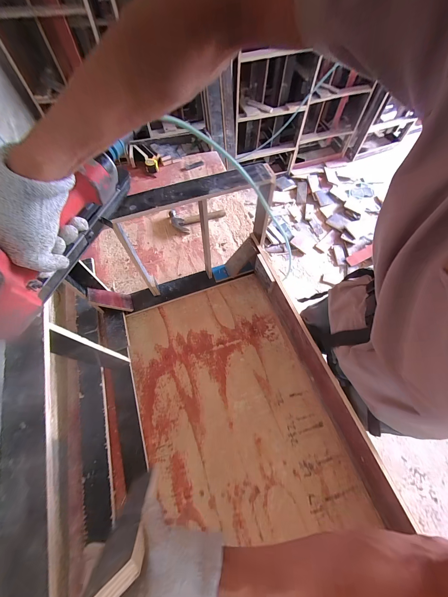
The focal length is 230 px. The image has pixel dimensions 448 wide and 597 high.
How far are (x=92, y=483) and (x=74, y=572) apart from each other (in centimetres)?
16.5

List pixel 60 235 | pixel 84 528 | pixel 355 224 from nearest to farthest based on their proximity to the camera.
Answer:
pixel 60 235 < pixel 84 528 < pixel 355 224

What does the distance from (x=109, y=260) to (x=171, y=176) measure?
1.900ft

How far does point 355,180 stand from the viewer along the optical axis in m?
2.113

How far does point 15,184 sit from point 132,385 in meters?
0.653

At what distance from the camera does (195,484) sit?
2.006 feet

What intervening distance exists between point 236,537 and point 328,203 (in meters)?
2.205

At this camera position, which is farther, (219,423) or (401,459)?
(401,459)

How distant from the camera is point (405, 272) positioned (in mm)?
228

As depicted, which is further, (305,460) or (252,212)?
(252,212)

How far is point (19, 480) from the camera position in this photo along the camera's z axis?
0.294 metres

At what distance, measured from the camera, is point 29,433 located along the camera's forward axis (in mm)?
317

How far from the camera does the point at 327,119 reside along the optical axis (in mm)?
2013

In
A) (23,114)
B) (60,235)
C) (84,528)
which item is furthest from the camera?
(23,114)

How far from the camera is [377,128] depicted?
2.118 m

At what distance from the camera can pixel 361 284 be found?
18.55 inches

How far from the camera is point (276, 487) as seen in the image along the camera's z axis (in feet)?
1.981

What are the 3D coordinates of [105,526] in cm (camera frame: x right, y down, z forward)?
(-28.9, 55.7, 56.5)

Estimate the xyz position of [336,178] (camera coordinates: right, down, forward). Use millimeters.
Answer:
(1011, -1082, 2078)

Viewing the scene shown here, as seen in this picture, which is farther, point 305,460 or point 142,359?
point 142,359

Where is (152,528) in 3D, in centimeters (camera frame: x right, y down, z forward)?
(-8.8, 28.3, 28.5)

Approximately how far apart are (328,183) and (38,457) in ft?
7.997

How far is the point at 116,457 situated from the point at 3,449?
0.397 meters
